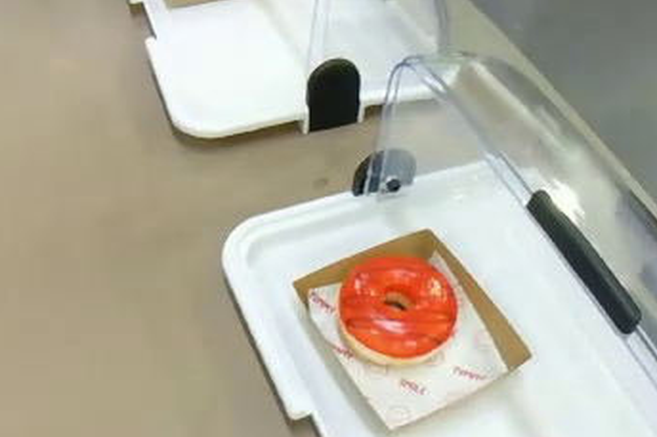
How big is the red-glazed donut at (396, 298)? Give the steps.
Real size ≈ 8.9 cm
Opposite edges: (339, 310), (457, 310)
Apparent size = 457 − 339 = 118 px
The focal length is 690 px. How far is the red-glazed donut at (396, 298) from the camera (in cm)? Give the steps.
Depth = focal length × real size / apparent size = 690 × 8.9 / 118 = 52.0 cm
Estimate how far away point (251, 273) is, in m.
0.53
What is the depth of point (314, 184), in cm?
62.8
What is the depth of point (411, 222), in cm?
59.5
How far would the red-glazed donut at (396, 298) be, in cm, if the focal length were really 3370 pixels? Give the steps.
Depth = focal length × real size / apparent size = 3370 × 8.9 / 118 = 254.2 cm
